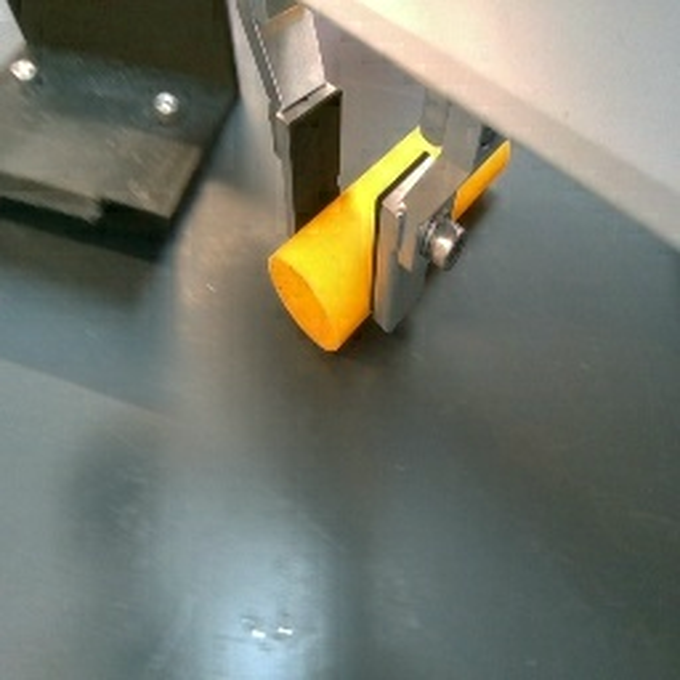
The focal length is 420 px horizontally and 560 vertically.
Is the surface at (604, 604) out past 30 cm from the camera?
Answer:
nope
